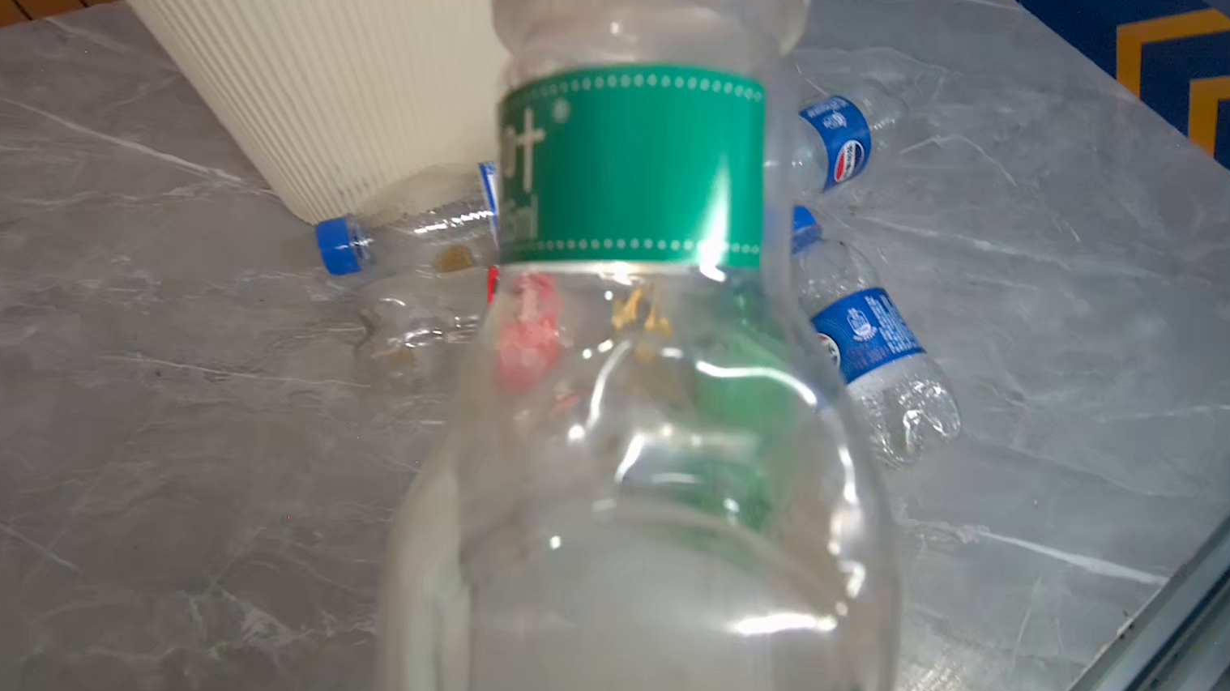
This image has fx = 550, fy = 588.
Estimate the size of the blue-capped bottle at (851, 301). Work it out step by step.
Actual size ≈ 15.3 cm
Opposite edges: (801, 207), (927, 446)
Size in pixels = sqrt((927 - 801)^2 + (446 - 207)^2) = 270 px
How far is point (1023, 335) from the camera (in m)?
0.370
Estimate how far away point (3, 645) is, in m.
0.244
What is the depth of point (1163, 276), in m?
0.406
